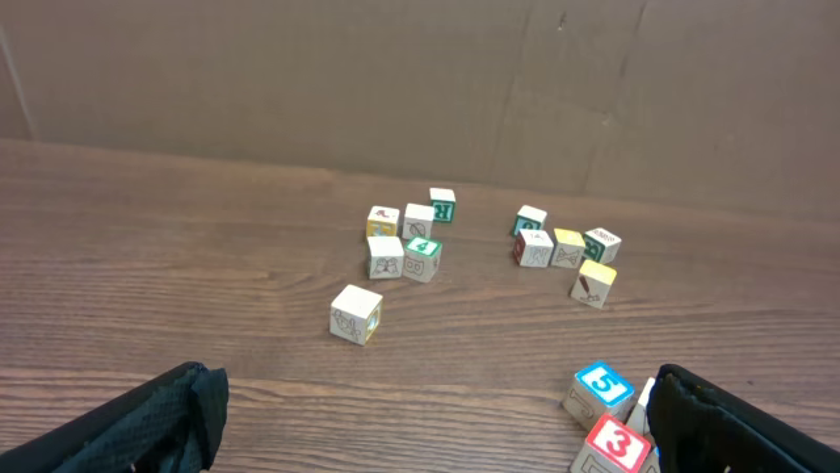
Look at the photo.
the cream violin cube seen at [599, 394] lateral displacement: 117 millimetres to the right
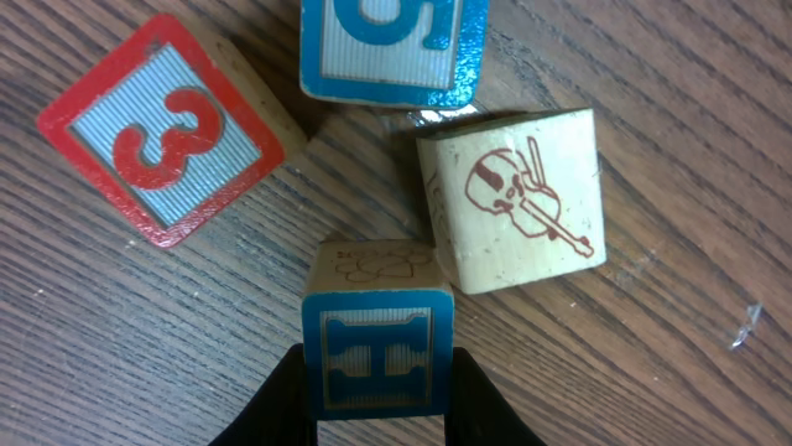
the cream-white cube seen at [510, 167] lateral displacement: 22 millimetres to the right
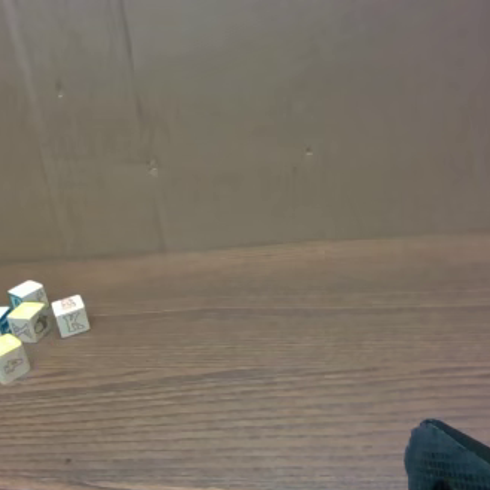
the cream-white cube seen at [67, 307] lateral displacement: 115 millimetres to the left
